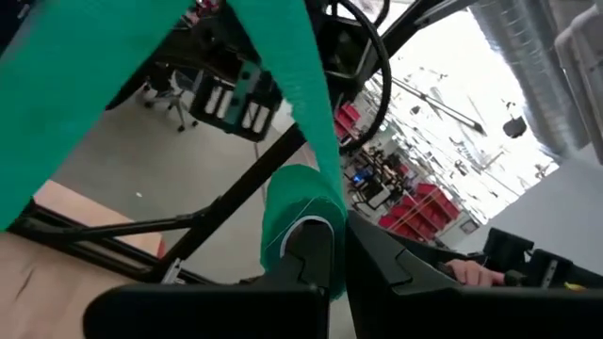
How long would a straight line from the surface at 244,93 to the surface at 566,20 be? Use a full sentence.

The real-world distance between the surface at 244,93 and the surface at 566,20 is approximately 2.93 m.

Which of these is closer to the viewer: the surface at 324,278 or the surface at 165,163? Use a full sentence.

When the surface at 324,278 and the surface at 165,163 are compared by distance to the camera, the closer is the surface at 324,278.

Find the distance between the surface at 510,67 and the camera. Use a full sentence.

Relative to the camera, the surface at 510,67 sits at a depth of 2.58 m.

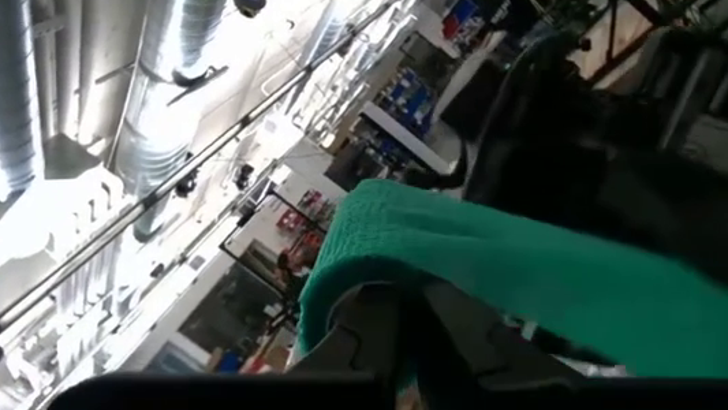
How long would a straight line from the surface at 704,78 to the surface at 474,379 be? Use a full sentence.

The real-world distance between the surface at 704,78 and the surface at 474,379 is approximately 0.20 m.

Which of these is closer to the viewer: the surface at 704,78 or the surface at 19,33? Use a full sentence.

When the surface at 704,78 and the surface at 19,33 are compared by distance to the camera, the closer is the surface at 704,78.

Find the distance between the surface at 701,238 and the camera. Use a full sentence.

Relative to the camera, the surface at 701,238 sits at a depth of 0.18 m.

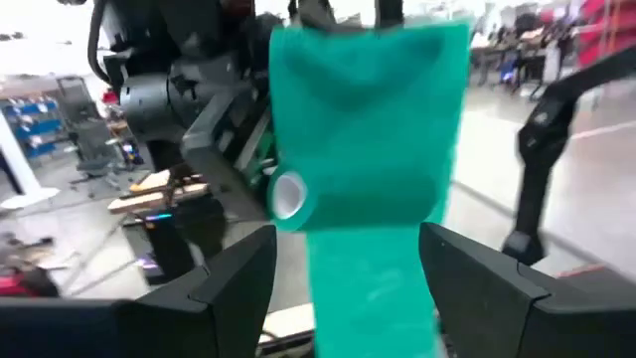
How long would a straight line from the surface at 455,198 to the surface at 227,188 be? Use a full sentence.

The real-world distance between the surface at 455,198 and the surface at 227,188 is approximately 2.98 m.

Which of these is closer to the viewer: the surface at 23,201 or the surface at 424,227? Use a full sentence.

When the surface at 23,201 and the surface at 424,227 are compared by distance to the camera, the closer is the surface at 424,227.

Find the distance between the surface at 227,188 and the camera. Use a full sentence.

Relative to the camera, the surface at 227,188 sits at a depth of 0.13 m.

